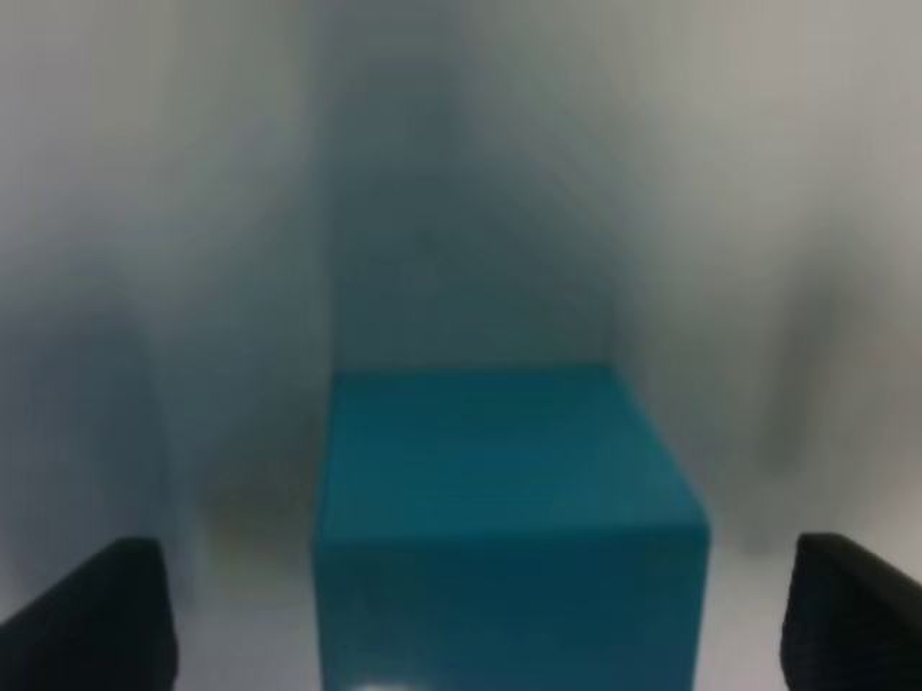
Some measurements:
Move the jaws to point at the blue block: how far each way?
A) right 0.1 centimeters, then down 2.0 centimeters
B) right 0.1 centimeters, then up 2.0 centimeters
B) right 0.1 centimeters, then up 2.0 centimeters
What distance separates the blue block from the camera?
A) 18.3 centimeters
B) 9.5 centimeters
B) 9.5 centimeters
